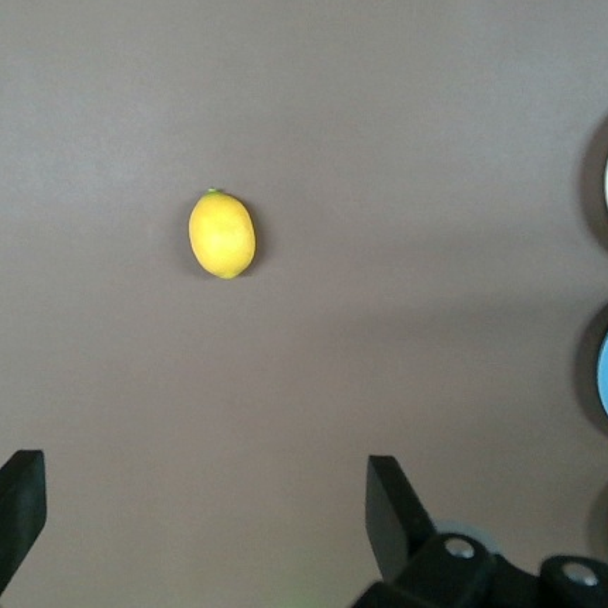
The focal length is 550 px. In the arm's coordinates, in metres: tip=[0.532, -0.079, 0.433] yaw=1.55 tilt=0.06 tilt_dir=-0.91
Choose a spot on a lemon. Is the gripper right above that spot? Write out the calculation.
Lemon: pixel (223, 237)
Spot straight below the gripper: (251, 282)
Gap right in the picture ≈ -0.023 m
Gap up in the picture ≈ 0.053 m
Picture right, in the arm's axes = (cos(yaw), sin(yaw)) = (cos(1.55), sin(1.55)) = (0.021, 1.000)
Picture up, in the arm's axes = (-sin(yaw), cos(yaw)) = (-1.000, 0.021)
Move = gap right × picture right + gap up × picture up = -0.023 × (0.021, 1.000) + 0.053 × (-1.000, 0.021) = (-0.053, -0.022) m
New position = tip + move = (0.532, -0.079) + (-0.053, -0.022) = (0.479, -0.101) m
Distance to move = √((-0.053)² + (-0.022)²) = 0.057 m
Lined up (within 0.02 m)? 0.057 ≥ 0.02, so no
